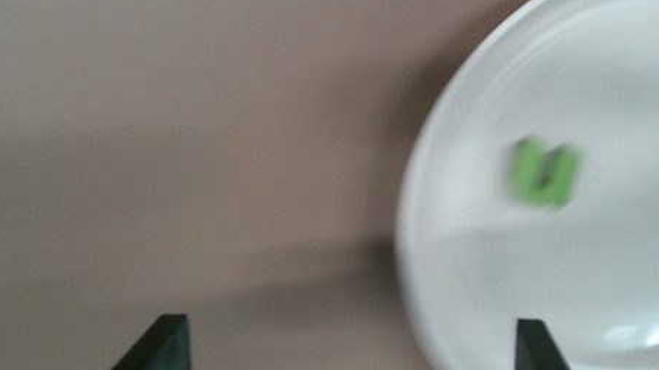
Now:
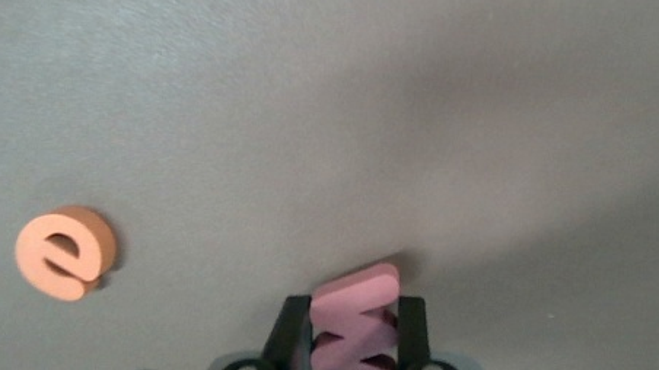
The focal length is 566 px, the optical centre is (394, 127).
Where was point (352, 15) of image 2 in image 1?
[94, 290]
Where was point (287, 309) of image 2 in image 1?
on the gripper
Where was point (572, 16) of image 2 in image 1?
[239, 331]
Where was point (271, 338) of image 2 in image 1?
on the gripper
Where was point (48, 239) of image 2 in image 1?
out of view
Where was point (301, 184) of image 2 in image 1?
out of view
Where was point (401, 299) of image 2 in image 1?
on the gripper
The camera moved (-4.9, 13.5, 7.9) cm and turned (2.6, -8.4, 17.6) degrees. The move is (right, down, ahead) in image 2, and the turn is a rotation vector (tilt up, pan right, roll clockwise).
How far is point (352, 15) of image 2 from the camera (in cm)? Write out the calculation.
Same point in image 1: (94, 290)
Lens distortion: small
With the camera's turn undone = (94, 290) rotated by (-2.6, 8.4, -17.6) degrees = (251, 376)
Parallax in y = 376 - 15 = 361 px
Pixels from centre = 376 - 127 = 249 px
Depth = (focal length · move down - pixels from centre · move ahead) / parallax = (566 · 13.5 - 249 · 7.9) / 361 = (7641 - 1967.1) / 361 = 5673.9 / 361 = 15.7 cm
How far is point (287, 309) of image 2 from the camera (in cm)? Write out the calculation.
Same point in image 1: it moves with the camera, so can't triangulate
Depth by eye ≈ 14.8 cm
